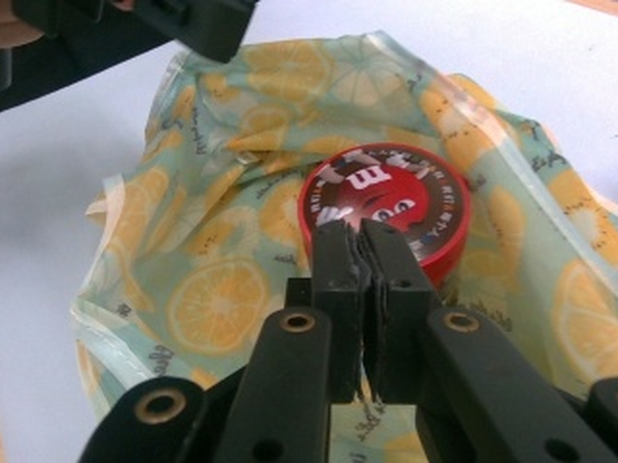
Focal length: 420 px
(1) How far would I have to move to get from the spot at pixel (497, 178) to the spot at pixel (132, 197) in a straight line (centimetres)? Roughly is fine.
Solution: 16 cm
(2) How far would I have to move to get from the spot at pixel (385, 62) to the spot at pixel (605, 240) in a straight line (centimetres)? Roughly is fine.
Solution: 12 cm
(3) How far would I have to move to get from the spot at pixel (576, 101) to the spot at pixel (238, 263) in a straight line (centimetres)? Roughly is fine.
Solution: 25 cm
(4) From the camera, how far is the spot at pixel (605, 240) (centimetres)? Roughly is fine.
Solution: 17 cm
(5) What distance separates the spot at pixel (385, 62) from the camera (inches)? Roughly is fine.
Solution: 8 in
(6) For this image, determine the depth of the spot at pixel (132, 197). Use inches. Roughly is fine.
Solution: 8 in
